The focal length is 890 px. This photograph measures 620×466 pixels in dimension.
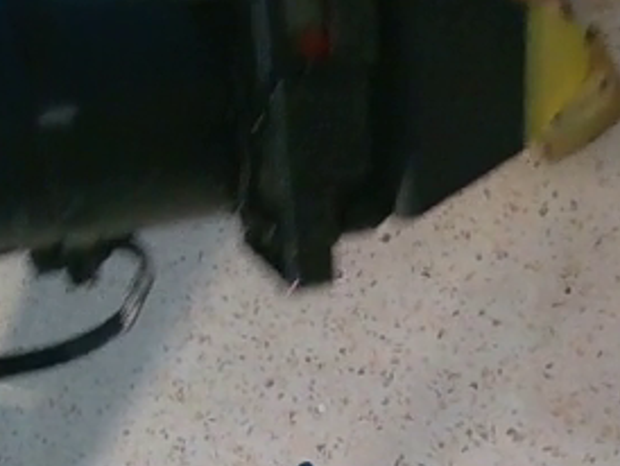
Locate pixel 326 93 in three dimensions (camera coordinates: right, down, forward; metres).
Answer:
(0.004, -0.026, 0.170)

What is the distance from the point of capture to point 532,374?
0.248m

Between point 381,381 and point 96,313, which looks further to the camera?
point 96,313

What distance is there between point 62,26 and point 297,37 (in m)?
0.044

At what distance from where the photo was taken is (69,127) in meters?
0.175

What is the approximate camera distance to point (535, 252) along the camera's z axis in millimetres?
260

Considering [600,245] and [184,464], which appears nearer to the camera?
[600,245]

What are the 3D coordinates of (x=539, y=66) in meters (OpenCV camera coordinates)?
(0.054, -0.039, 0.209)

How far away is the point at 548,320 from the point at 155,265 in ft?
0.676

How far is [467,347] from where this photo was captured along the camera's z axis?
267mm

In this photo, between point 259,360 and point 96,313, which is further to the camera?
point 96,313

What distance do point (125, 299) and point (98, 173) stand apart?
224mm

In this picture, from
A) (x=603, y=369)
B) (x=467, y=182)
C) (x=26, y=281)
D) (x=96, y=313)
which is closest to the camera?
(x=467, y=182)

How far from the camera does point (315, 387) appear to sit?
1.018 feet

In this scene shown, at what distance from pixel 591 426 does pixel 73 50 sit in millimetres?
156

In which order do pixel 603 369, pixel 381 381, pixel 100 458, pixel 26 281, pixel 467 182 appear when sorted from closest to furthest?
pixel 467 182
pixel 603 369
pixel 381 381
pixel 100 458
pixel 26 281

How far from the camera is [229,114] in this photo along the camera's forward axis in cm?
18.6

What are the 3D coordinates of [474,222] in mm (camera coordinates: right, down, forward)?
(52, -3, 280)

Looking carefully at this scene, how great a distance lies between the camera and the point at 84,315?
0.436 m

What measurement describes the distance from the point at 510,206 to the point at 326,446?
102mm

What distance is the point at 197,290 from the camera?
377 mm

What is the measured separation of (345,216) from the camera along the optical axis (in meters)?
0.210
